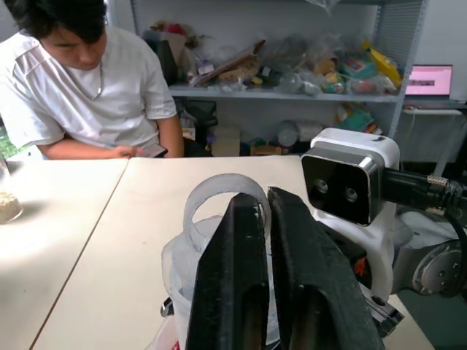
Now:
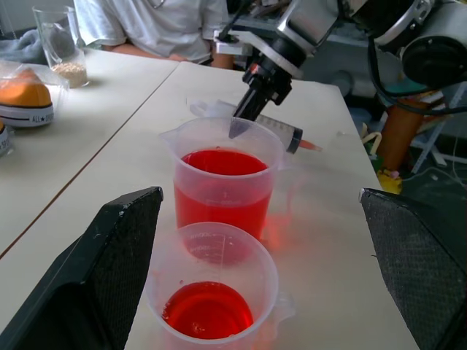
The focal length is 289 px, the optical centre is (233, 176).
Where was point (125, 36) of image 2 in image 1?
[63, 132]
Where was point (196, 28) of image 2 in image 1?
[139, 110]
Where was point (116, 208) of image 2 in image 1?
on the gripper
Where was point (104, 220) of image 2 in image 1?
on the gripper
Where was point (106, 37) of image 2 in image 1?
[40, 137]
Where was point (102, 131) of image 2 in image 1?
[46, 289]
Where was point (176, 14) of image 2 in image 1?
[117, 102]
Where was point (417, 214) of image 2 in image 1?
on the gripper
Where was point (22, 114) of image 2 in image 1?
out of view
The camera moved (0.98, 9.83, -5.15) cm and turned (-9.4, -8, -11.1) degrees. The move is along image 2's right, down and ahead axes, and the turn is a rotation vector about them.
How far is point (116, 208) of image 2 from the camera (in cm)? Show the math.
In image 1: it moves with the camera, so can't triangulate
Depth: about 7.3 cm
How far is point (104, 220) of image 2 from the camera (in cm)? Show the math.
In image 1: it moves with the camera, so can't triangulate
Depth: about 6.9 cm
